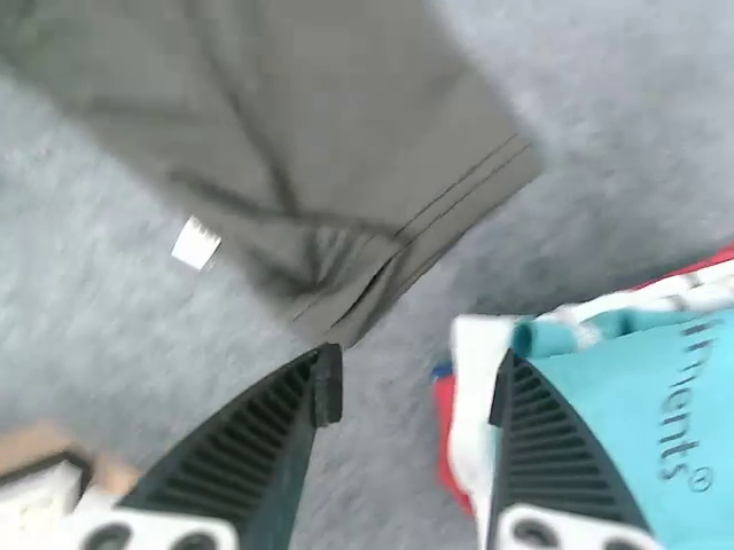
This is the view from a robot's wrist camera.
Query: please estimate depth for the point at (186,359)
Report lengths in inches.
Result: 9.4
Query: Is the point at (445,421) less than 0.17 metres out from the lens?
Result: No
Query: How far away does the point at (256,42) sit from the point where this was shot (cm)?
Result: 20.6
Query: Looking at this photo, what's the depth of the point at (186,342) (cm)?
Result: 23.6
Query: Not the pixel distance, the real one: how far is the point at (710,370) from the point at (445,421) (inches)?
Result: 4.3
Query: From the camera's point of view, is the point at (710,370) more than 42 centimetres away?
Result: No
